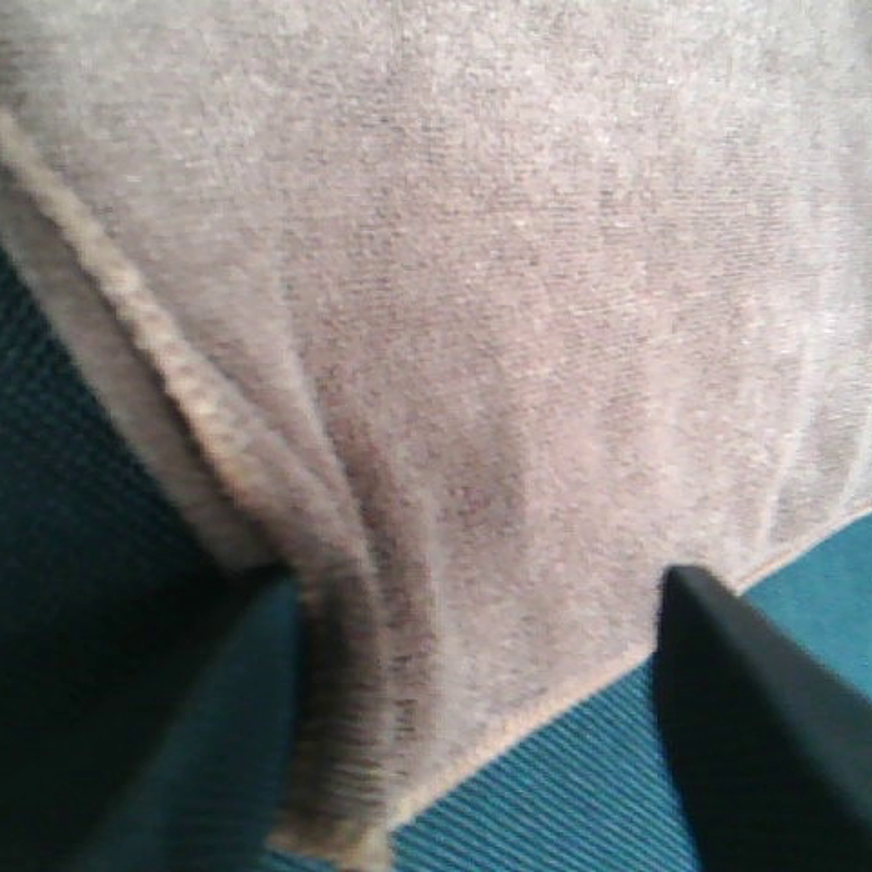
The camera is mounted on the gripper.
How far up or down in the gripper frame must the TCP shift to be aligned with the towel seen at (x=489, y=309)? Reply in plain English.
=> Shift 4cm up to line up.
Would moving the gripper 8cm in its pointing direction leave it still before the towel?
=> no
